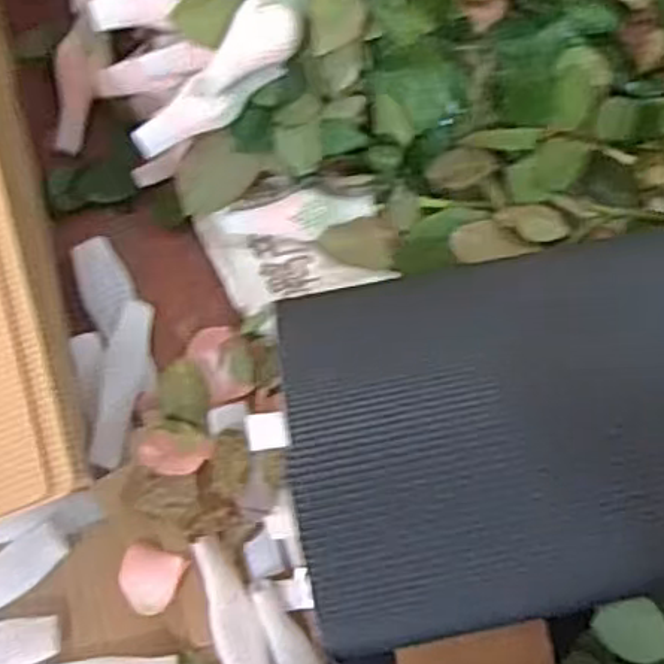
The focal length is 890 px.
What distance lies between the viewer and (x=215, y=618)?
480 millimetres

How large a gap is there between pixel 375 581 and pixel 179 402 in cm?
21.4

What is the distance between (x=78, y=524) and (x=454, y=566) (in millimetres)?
237

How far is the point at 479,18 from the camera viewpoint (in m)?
0.494

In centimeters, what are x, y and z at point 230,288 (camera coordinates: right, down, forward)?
(-6.5, -2.8, 57.2)

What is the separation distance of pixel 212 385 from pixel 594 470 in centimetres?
26.0

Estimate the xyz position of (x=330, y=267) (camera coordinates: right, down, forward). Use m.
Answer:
(-0.001, -0.041, 0.566)

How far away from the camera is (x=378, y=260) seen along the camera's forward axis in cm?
55.8

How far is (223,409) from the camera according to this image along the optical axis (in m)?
0.518

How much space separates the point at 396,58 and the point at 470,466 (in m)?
0.281

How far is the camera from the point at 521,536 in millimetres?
364

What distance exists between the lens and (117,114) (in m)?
0.607

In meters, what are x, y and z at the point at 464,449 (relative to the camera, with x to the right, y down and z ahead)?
(0.056, 0.050, 0.369)

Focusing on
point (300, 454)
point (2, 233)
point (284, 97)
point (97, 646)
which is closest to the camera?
point (300, 454)

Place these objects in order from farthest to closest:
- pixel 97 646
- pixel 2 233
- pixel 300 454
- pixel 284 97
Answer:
pixel 284 97 → pixel 97 646 → pixel 2 233 → pixel 300 454

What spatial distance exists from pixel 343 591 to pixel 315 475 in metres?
0.046

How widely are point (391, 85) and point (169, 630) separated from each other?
13.72 inches

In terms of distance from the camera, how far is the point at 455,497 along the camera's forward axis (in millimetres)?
363

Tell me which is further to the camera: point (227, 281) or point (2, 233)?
point (227, 281)

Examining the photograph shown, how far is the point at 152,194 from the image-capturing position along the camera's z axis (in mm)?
597

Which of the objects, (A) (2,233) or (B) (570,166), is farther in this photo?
(B) (570,166)

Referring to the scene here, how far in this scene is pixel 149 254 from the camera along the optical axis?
574mm
